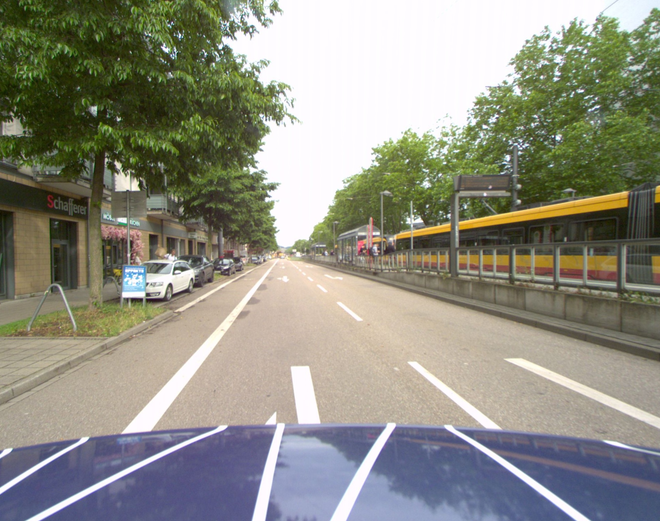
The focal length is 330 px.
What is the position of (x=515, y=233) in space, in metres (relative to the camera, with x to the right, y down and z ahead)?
(10.45, -1.54, 20.96)

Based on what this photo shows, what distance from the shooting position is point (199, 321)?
27.1ft

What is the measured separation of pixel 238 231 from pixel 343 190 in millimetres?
28929

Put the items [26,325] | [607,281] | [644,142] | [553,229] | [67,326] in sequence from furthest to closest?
[644,142]
[553,229]
[607,281]
[26,325]
[67,326]

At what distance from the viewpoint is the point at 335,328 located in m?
7.50

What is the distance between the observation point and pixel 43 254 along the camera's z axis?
10690 mm

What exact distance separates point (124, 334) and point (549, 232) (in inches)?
781

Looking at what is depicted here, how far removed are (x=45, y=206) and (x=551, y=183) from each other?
3572cm

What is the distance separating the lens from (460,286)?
10.4m

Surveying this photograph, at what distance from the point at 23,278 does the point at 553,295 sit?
1521 centimetres

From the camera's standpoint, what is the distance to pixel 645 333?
5.52 meters

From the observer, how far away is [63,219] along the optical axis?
38.6 feet

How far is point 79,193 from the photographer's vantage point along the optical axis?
11.9 metres

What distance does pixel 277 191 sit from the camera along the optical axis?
941 inches

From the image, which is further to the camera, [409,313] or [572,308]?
[409,313]

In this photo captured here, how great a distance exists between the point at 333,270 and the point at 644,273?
71.0 ft

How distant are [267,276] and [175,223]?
9.12 meters

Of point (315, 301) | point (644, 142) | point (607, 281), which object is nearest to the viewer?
point (315, 301)

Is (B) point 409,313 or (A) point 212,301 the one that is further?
(A) point 212,301

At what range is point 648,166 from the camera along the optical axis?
104 feet

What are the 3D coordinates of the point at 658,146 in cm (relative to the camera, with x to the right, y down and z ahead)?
(2540, -901, 3035)

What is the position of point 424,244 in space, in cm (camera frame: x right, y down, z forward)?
(863, -151, 3343)

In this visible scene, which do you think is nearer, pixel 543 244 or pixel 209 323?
pixel 209 323
